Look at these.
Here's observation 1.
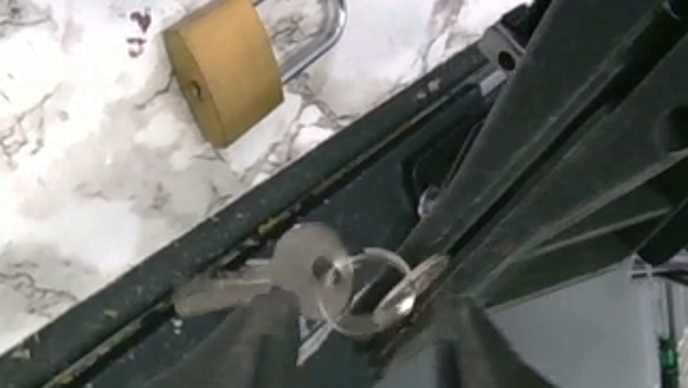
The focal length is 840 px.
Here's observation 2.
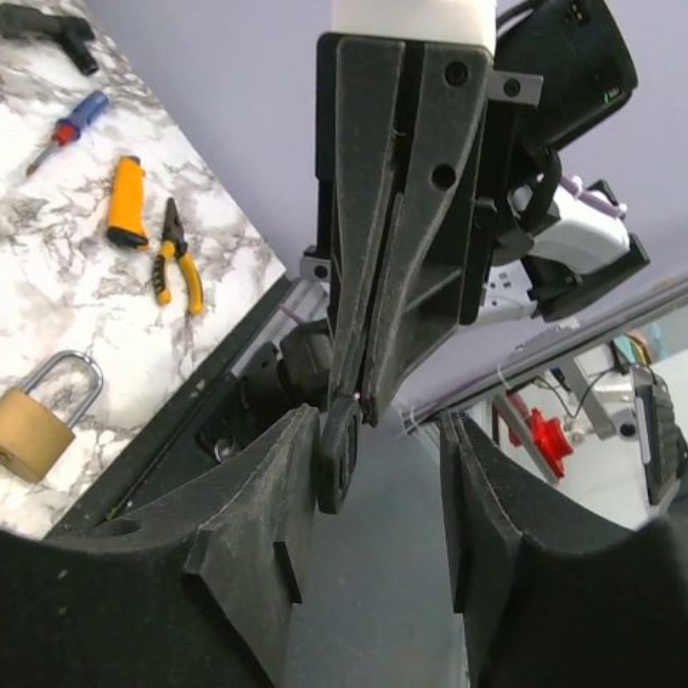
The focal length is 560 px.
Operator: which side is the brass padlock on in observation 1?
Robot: left
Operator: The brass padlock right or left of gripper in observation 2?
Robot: left
